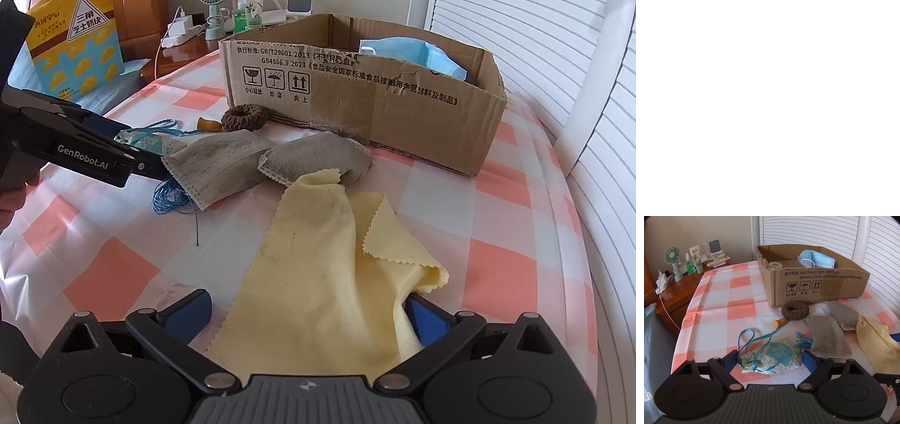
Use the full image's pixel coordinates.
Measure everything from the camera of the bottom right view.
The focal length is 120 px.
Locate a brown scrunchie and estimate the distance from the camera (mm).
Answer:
[795,310], 209 mm

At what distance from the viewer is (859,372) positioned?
0.067 m

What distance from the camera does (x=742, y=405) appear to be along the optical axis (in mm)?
45

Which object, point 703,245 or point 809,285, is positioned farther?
point 703,245

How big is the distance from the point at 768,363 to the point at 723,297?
195 millimetres

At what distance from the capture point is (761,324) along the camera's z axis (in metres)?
0.199

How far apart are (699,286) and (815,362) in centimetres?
36.6

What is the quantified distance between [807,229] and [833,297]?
0.512 m

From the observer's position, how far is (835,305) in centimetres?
20.6

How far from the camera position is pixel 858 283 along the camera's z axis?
20.8cm

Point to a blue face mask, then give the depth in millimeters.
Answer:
(816, 259), 309 millimeters

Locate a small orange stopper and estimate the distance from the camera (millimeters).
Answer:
(779, 323), 187 millimeters

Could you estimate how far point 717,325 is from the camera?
0.647 feet

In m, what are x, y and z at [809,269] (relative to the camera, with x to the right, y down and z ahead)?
(0.064, -0.087, 0.171)

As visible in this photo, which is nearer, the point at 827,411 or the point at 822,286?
the point at 827,411

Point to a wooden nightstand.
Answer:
[684, 286]

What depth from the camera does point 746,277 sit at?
0.315 metres

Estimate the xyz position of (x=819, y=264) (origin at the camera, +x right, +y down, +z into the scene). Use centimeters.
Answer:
(15.2, -18.1, 31.2)

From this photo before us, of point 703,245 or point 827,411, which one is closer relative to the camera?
point 827,411

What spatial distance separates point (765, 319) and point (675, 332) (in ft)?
1.722

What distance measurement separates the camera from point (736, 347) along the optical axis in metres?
0.169

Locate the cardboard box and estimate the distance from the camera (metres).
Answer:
(812,283), 0.193 metres

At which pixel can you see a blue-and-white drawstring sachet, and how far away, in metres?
(776, 356), 0.131 metres
